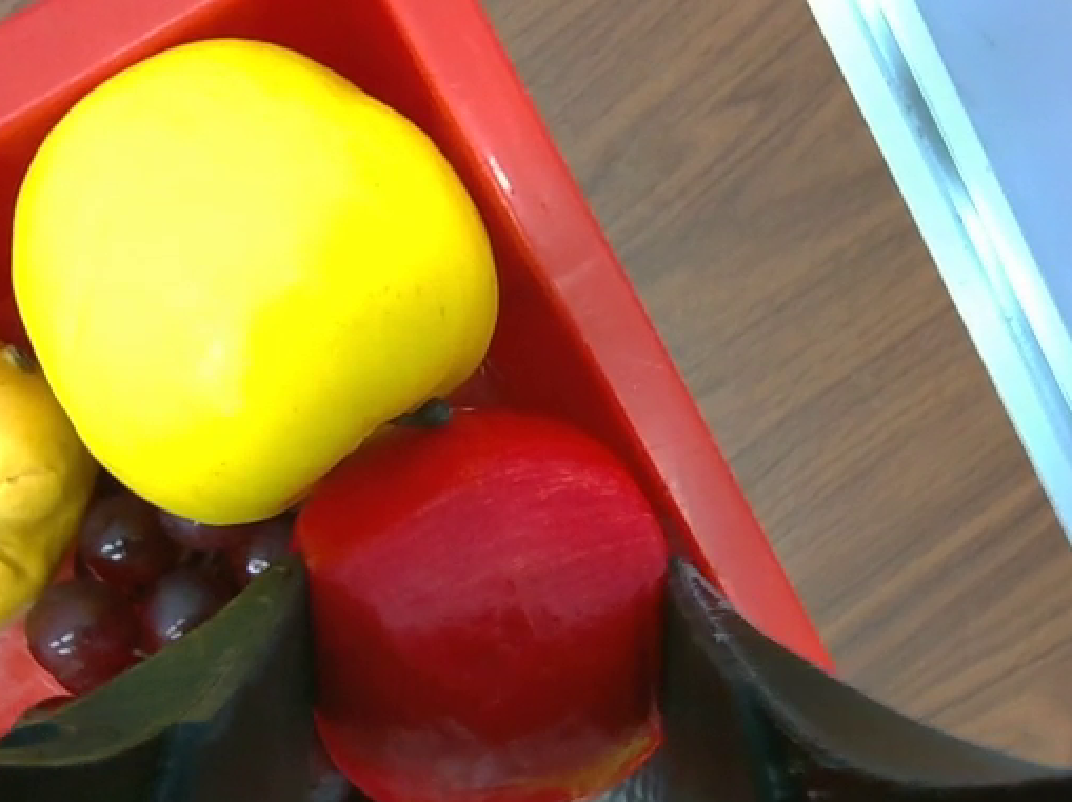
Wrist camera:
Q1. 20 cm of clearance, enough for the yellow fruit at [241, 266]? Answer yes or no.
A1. Yes.

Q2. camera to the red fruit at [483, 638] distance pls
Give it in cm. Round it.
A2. 13

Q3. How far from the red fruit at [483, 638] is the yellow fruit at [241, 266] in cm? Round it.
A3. 7

